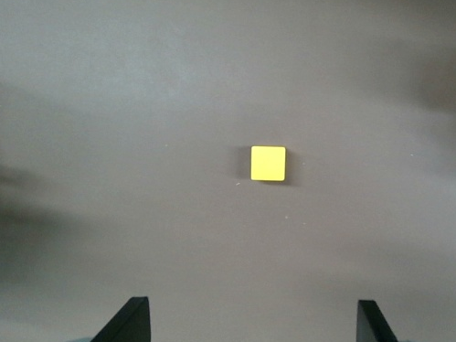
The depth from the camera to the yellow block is 51.7 cm.
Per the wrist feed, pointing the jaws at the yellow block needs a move up.
